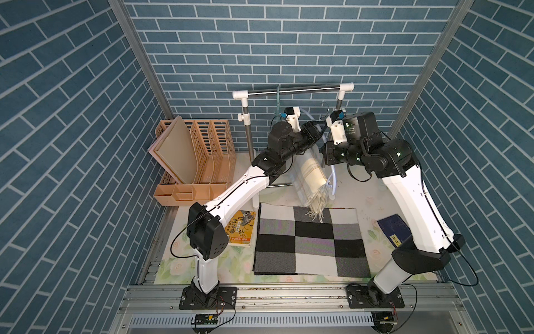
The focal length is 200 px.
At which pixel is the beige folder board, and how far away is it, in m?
(175, 147), 0.949 m
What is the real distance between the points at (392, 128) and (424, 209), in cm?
83.7
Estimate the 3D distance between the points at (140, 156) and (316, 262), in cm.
84.4
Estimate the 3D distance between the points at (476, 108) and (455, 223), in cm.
41.4
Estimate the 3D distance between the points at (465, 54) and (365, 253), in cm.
82.8
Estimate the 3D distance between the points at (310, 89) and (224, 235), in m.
0.568
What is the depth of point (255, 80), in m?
0.930
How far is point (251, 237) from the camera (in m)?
0.880
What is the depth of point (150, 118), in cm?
91.1
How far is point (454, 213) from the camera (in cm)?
76.7
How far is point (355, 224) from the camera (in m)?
0.944
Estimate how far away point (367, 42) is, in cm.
81.0
